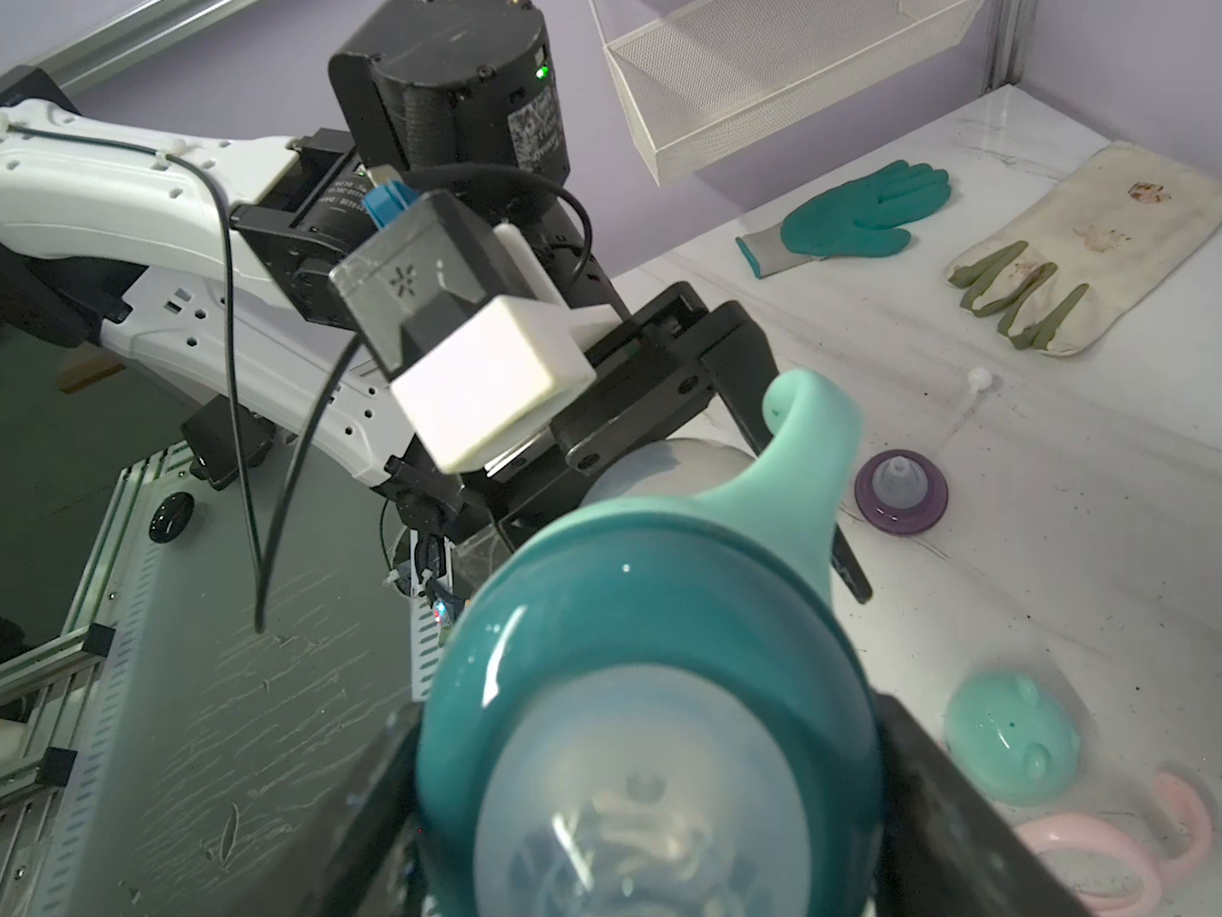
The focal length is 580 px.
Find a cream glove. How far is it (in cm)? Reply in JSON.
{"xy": [1076, 259], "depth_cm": 53.3}
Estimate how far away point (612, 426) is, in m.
0.17
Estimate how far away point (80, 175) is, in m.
0.26
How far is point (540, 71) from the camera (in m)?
0.18
